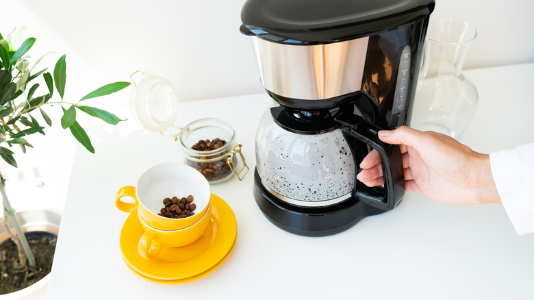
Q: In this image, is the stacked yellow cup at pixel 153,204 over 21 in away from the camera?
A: yep
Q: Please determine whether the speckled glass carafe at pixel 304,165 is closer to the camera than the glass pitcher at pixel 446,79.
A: yep
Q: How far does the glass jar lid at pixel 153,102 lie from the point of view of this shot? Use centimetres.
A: about 93.4 cm
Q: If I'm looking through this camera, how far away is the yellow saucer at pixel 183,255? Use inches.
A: about 32.2 in
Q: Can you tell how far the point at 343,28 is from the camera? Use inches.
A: about 26.8 in
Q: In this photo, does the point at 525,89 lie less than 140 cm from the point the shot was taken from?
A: yep
